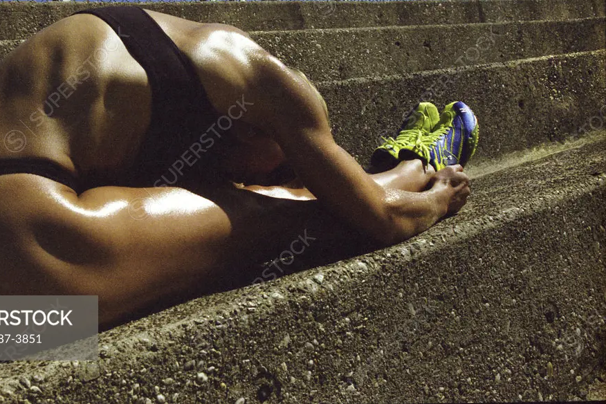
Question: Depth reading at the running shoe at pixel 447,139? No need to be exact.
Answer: 187 centimetres

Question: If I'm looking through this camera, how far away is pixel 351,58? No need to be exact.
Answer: 210 centimetres

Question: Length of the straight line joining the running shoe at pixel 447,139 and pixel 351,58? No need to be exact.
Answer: 34 centimetres

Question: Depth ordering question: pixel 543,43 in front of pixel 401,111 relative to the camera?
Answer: No

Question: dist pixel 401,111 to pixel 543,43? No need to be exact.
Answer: 77 centimetres

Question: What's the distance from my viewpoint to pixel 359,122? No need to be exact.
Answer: 196 centimetres

